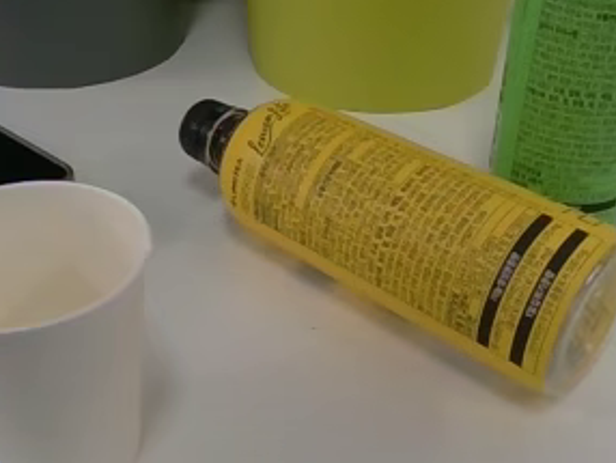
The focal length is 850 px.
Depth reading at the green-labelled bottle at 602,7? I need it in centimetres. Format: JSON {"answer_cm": 31.5}
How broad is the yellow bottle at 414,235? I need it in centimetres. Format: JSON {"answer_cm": 6.2}
